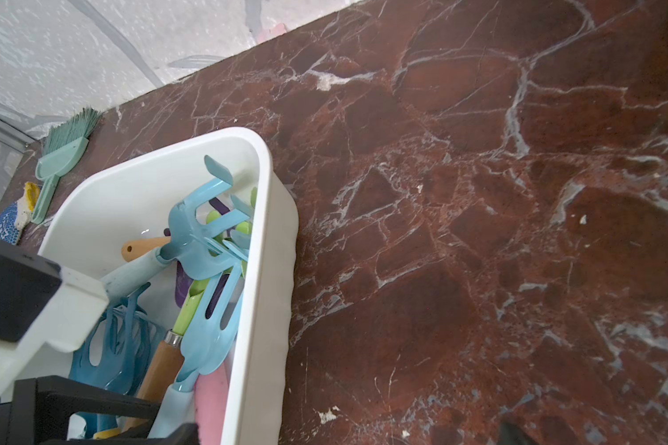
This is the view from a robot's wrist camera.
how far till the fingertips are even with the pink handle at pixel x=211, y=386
About 91 mm
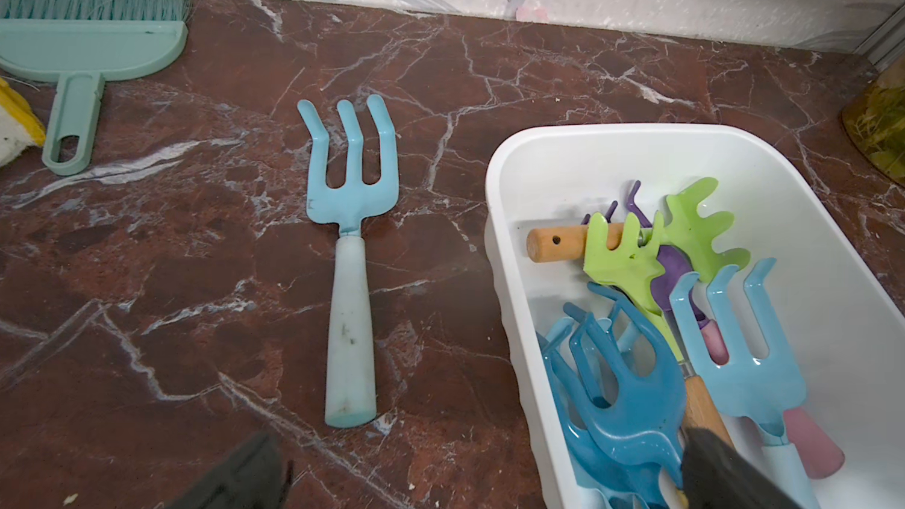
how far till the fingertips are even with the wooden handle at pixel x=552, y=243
About 175 mm
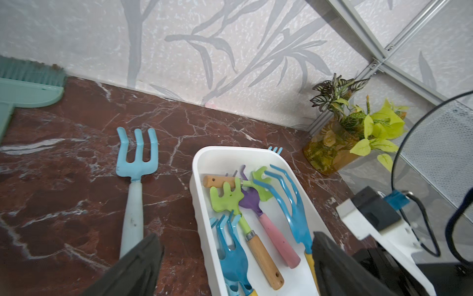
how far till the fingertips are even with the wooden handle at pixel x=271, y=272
About 93 mm
